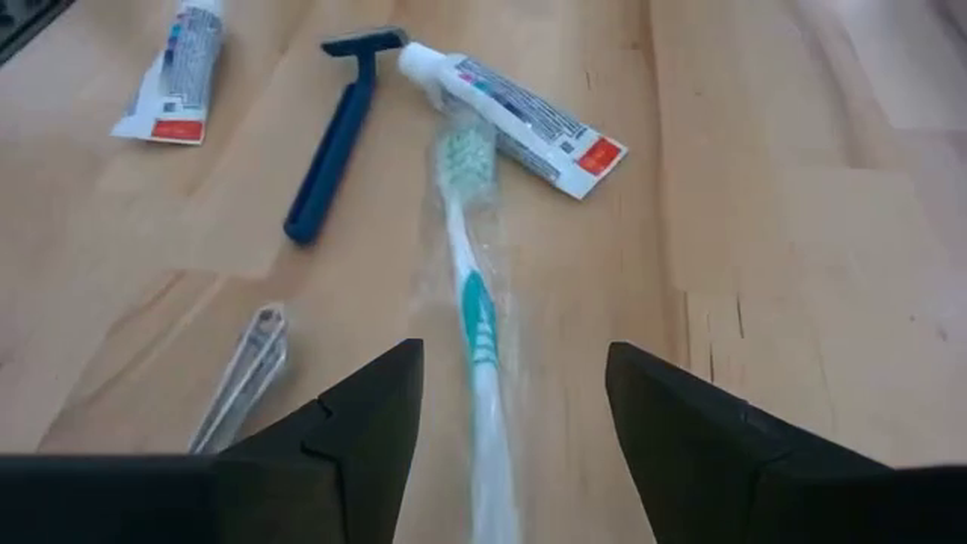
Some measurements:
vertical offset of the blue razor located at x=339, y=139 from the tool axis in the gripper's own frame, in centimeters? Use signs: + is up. 3.7
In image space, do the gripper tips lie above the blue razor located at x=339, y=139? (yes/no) no
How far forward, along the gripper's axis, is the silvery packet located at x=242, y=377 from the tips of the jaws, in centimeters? 2.9
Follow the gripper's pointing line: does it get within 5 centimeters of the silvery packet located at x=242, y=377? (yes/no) no
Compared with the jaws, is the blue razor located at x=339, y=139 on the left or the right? left
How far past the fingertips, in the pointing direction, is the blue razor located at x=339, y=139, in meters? 0.110
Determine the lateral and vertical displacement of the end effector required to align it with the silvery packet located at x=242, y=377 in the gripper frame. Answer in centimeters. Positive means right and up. [-8.0, -2.3]
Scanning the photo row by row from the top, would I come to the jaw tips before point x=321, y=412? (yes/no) yes
